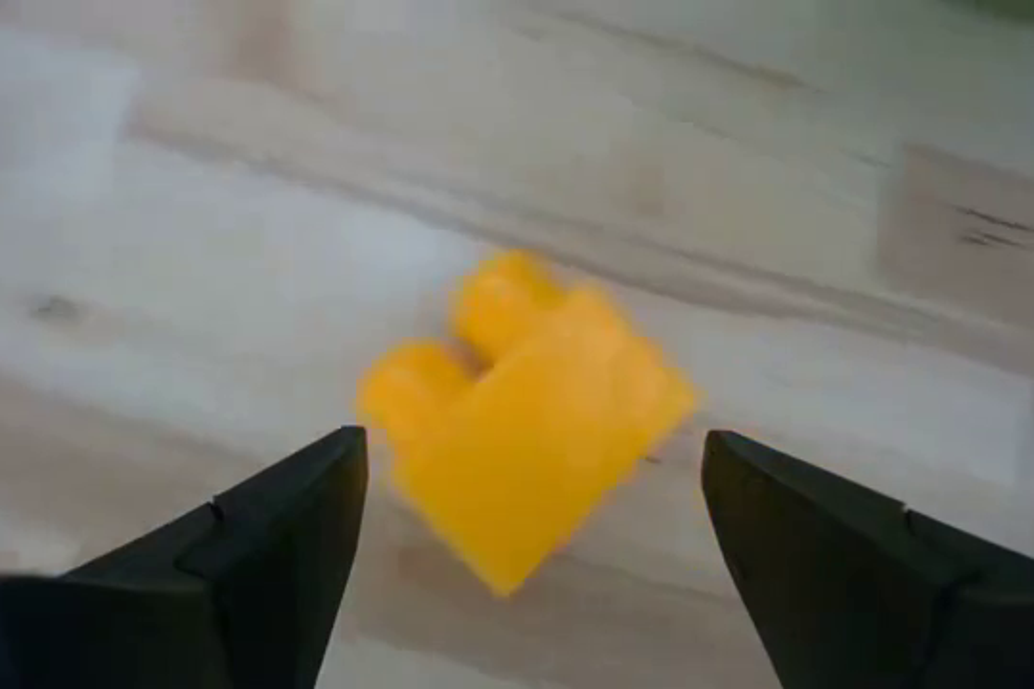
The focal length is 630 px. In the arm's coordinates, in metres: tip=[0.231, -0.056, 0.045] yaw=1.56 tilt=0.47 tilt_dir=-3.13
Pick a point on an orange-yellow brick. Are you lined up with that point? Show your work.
Orange-yellow brick: pixel (527, 412)
Spot straight below the gripper: (532, 446)
Gap right in the picture ≈ -0.001 m
Gap up in the picture ≈ 0.007 m
Picture right, in the arm's axes = (cos(yaw), sin(yaw)) = (cos(1.56), sin(1.56)) = (0.011, 1.000)
Picture up, in the arm's axes = (-sin(yaw), cos(yaw)) = (-1.000, 0.011)
Move = gap right · picture right + gap up · picture up = -0.001 · (0.011, 1.000) + 0.007 · (-1.000, 0.011) = (-0.007, -0.001) m
New position = tip + move = (0.231, -0.056) + (-0.007, -0.001) = (0.224, -0.057) m
Distance to move = √((-0.007)² + (-0.001)²) = 0.007 m
Lined up (within 0.02 m)? 0.007 < 0.02, so yes
